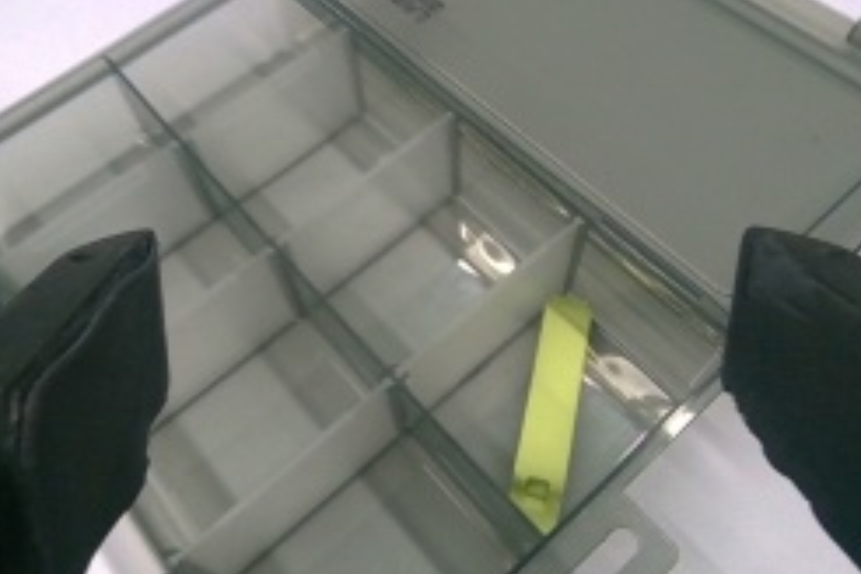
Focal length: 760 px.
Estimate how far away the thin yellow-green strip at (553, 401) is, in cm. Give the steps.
Actual span ~ 6.3 cm
Edges: (531, 520), (573, 297)
Span in the image = sqrt((573 - 531)**2 + (520 - 297)**2) = 227 px
Distance from the camera = focal length * actual span / span in the image = 760 * 6.3 / 227 = 21.1 cm
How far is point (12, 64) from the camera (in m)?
0.31
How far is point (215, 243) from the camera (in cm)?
25.1
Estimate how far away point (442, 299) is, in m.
0.23
